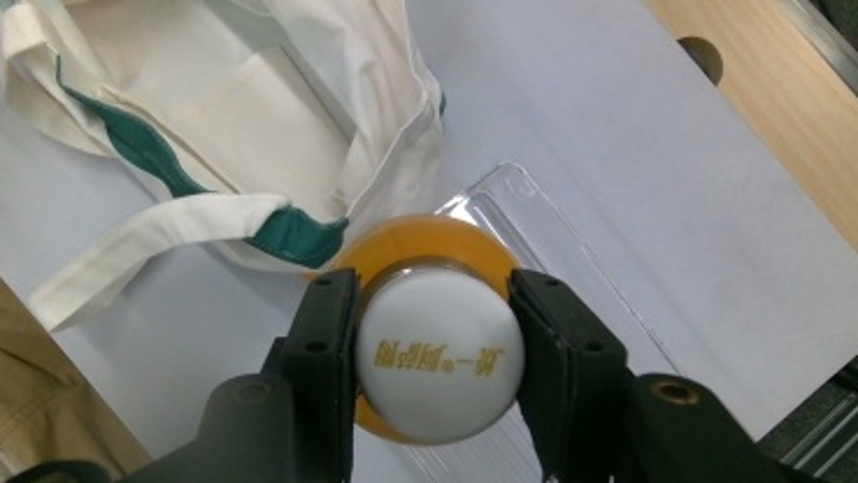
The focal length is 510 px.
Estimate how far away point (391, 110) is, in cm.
28.6
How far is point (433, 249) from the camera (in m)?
0.118
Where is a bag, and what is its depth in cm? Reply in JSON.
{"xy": [261, 101], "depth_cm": 37.1}
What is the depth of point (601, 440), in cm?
7.7
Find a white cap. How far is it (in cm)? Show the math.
Position in the image: (440, 342)
Edges: (439, 268), (439, 442)
Size in pixels = 442 − 268 = 174 px
Physical size ≈ 3.1 cm
Depth = focal length × physical size ÷ size in pixels = 510 × 3.1 ÷ 174 = 9.1 cm
